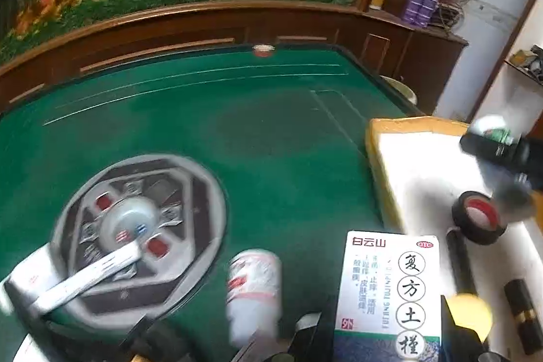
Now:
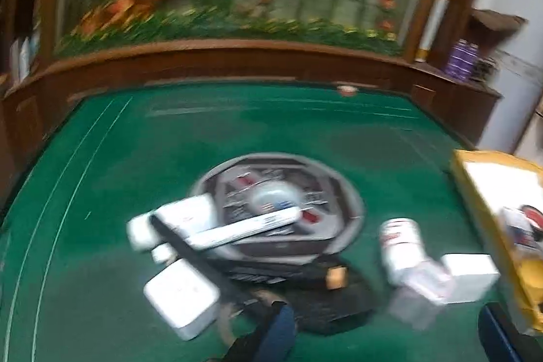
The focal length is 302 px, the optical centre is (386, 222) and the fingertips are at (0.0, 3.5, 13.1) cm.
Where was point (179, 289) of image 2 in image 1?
out of view
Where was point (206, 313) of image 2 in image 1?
out of view
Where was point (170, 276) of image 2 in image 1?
[23, 355]
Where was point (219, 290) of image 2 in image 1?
out of view
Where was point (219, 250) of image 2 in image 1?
[68, 307]
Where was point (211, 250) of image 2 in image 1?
[56, 311]
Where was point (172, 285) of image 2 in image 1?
out of view
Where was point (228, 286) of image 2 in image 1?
out of view
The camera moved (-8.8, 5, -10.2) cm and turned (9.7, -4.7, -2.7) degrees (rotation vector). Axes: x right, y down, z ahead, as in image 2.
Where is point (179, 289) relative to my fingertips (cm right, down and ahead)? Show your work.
Same point in image 1: out of view, so can't triangulate
Depth by eye ≈ 16.6 cm
Right of the camera ≈ -14.0 cm
Down from the camera ≈ 4.6 cm
Offset = (right, down, depth) − fingertips = (-14.0, 4.6, 16.6) − (0.0, 3.5, 13.1) = (-14.0, 1.1, 3.5) cm
Between the fingers? no
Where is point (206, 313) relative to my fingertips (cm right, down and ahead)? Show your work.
Same point in image 1: out of view, so can't triangulate
Depth by eye ≈ 16.9 cm
Right of the camera ≈ -12.0 cm
Down from the camera ≈ 6.1 cm
Offset = (right, down, depth) − fingertips = (-12.0, 6.1, 16.9) − (0.0, 3.5, 13.1) = (-12.0, 2.6, 3.8) cm
Between the fingers? no
